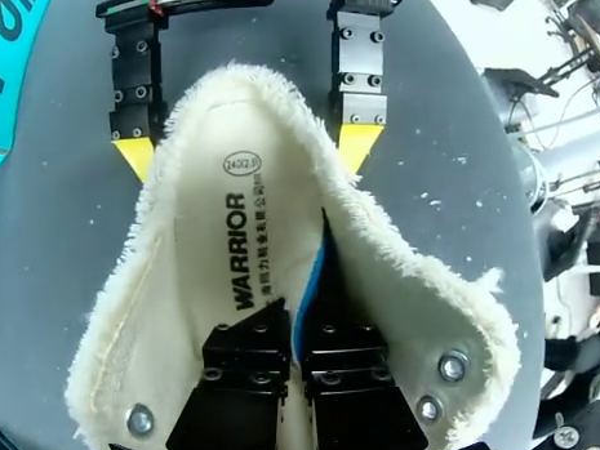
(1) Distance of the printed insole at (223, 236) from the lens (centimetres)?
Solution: 10.3 cm
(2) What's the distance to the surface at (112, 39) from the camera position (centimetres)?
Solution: 13.0 cm
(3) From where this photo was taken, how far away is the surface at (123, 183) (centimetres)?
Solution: 12.8 cm
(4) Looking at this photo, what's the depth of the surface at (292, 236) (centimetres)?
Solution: 10.6 cm
